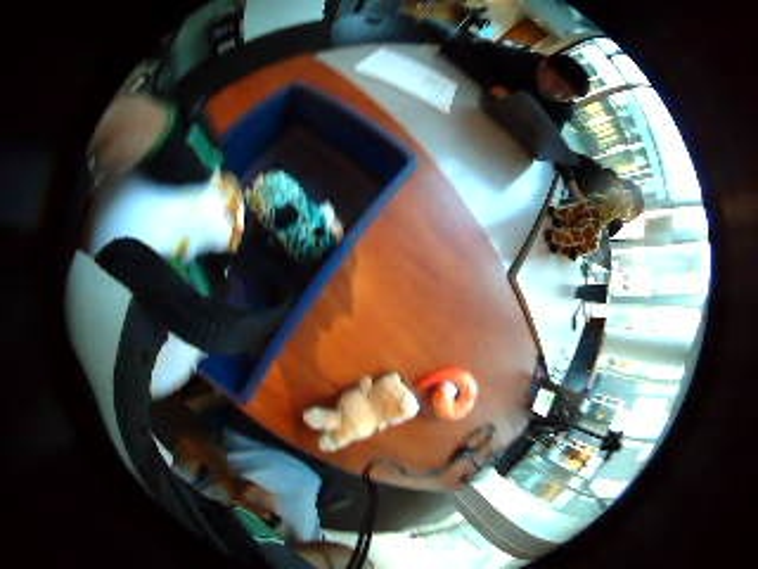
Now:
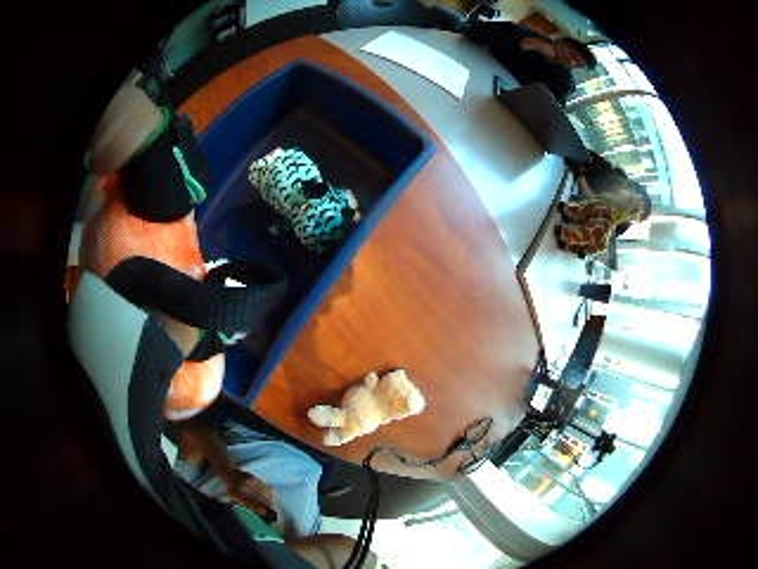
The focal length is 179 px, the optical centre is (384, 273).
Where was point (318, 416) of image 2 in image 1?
[313, 418]
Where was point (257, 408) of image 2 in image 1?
[252, 410]
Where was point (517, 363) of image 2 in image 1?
[516, 369]
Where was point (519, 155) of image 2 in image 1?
[507, 164]
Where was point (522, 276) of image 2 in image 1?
[515, 281]
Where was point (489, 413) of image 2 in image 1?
[489, 420]
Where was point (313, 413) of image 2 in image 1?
[308, 416]
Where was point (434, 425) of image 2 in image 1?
[432, 431]
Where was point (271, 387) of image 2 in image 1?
[265, 390]
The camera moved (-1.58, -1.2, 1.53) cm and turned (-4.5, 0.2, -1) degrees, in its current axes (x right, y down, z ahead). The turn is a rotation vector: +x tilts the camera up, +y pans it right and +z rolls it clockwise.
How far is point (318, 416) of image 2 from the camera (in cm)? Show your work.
In image 1: (313, 418)
Lens distortion: too large to triangulate
Estimated depth ≈ 20.1 cm
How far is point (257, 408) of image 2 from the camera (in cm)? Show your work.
In image 1: (252, 410)
Lens distortion: too large to triangulate
Estimated depth ≈ 22.8 cm
